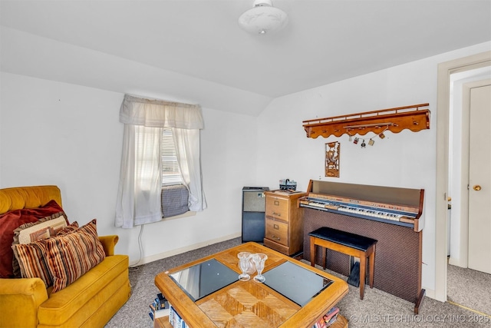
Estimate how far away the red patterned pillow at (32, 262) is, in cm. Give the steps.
Edges: (35, 241), (46, 288)
Real size ≈ 32.2 cm
Apparent size = sqrt((46 - 35)^2 + (288 - 241)^2) = 48 px
Focal length ≈ 230 px
Distance = focal length * real size / apparent size = 230 * 32.2 / 48 = 154.3 cm
